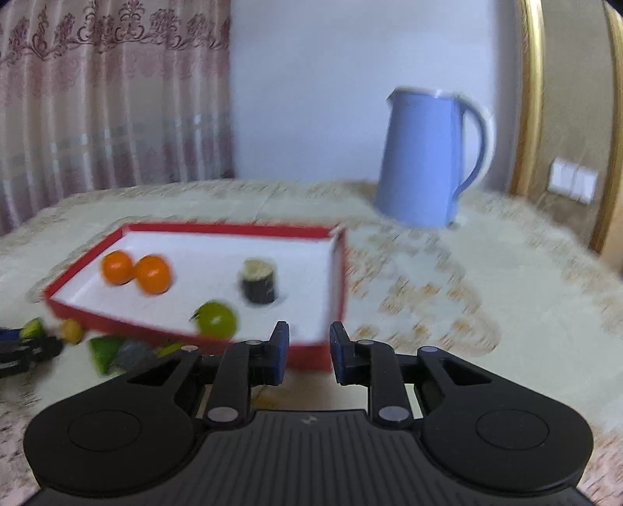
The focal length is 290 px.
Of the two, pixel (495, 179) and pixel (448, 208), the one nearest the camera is pixel (448, 208).
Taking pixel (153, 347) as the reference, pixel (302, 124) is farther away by 95.1 centimeters.
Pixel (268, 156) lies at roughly 129.4 centimeters from the camera.
